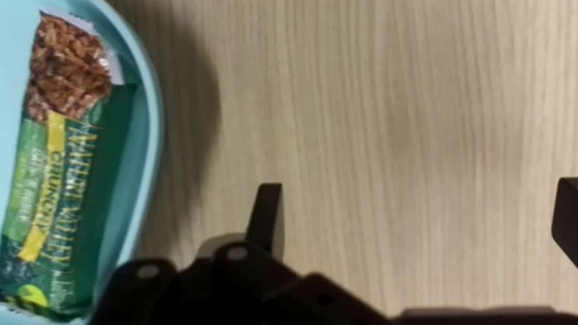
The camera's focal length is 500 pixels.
In the real world, how wide is the green Nature Valley granola bar?

0.040m.

Please tell me the depth of the green Nature Valley granola bar as seen from the camera.

0.200m.

